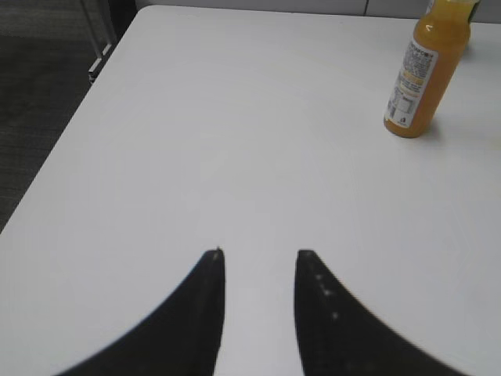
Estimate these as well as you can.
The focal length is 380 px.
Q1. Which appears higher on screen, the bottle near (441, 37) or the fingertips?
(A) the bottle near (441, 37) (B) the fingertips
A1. (A) the bottle near (441, 37)

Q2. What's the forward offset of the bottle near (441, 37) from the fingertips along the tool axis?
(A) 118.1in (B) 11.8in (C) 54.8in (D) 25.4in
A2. (B) 11.8in

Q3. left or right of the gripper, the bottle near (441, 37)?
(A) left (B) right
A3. (B) right

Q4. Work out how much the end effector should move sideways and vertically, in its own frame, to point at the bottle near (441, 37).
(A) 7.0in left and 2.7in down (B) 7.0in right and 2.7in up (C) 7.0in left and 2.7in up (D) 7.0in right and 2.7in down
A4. (B) 7.0in right and 2.7in up

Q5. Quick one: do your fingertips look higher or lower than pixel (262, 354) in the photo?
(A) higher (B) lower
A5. (A) higher

